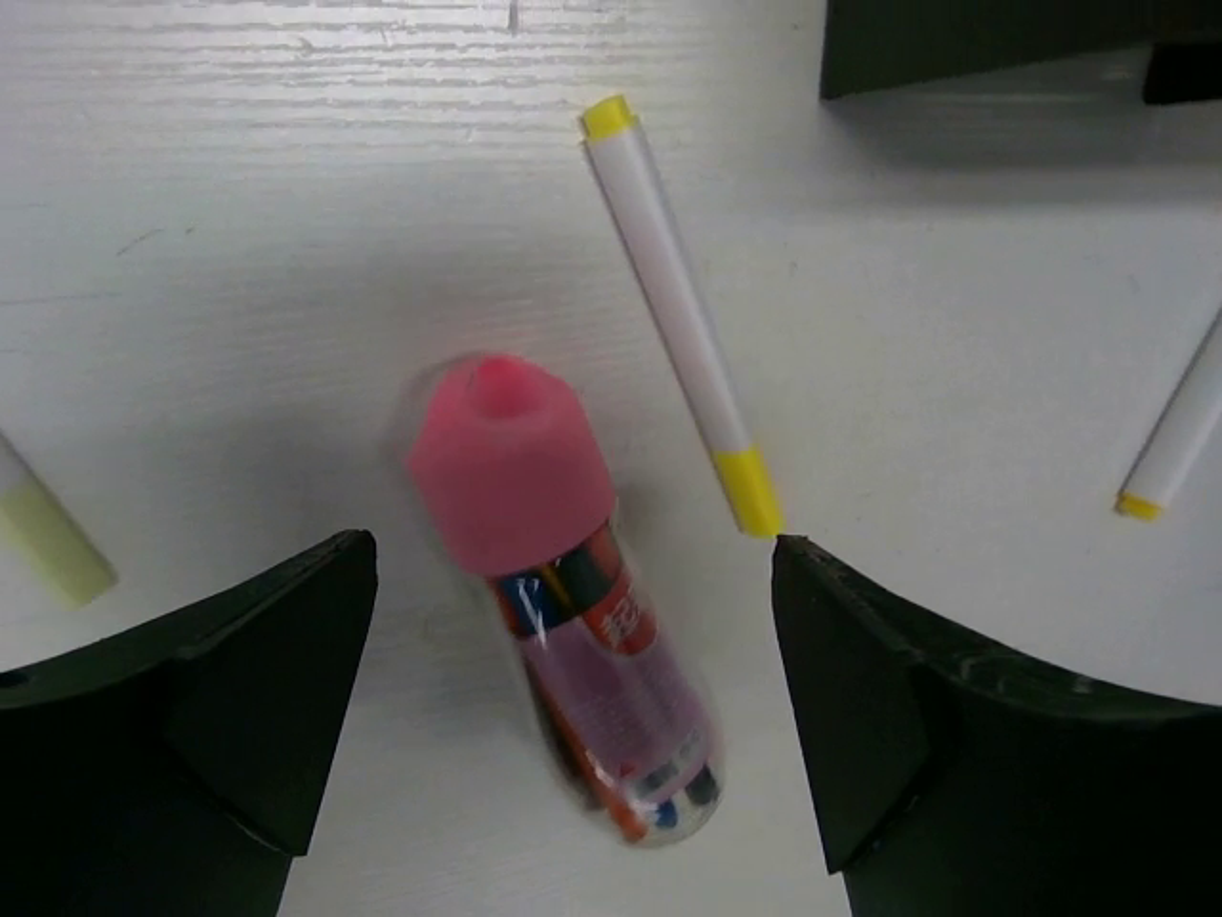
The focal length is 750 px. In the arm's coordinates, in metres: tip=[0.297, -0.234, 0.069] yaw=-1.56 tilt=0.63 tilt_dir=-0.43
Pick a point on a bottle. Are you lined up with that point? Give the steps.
Bottle: pixel (506, 467)
Where the gripper would land if it went straight down: (554, 525)
Gap right in the picture ≈ -0.010 m
Gap up in the picture ≈ 0.013 m
Picture right, in the arm's axes = (cos(yaw), sin(yaw)) = (cos(-1.56), sin(-1.56)) = (0.011, -1.000)
Picture up, in the arm's axes = (-sin(yaw), cos(yaw)) = (1.000, 0.011)
Move = gap right × picture right + gap up × picture up = -0.010 × (0.011, -1.000) + 0.013 × (1.000, 0.011) = (0.013, 0.010) m
Target = tip + move = (0.297, -0.234) + (0.013, 0.010) = (0.310, -0.224) m
Length of the move = √(0.013² + 0.010²) = 0.016 m
Lined up (within 0.02 m)? 0.016 < 0.02, so yes
